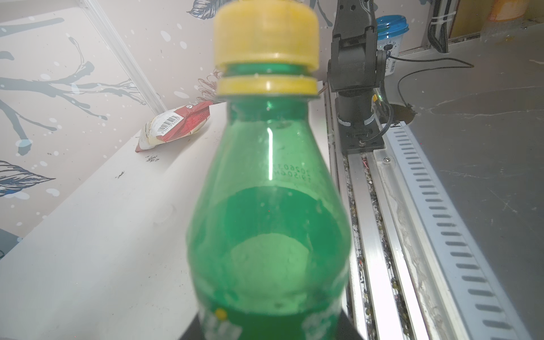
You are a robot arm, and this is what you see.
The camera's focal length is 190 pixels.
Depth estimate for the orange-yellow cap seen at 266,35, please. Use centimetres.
4.4cm

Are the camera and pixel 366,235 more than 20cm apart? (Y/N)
Y

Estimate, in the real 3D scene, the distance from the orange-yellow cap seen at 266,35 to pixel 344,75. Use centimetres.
31.5cm

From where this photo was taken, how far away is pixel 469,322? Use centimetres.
16.8cm

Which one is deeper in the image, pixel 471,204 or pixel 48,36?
Pixel 48,36

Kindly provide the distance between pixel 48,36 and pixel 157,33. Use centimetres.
28.6cm

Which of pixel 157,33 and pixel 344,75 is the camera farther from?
Pixel 157,33

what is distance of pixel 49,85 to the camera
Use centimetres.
54.8cm

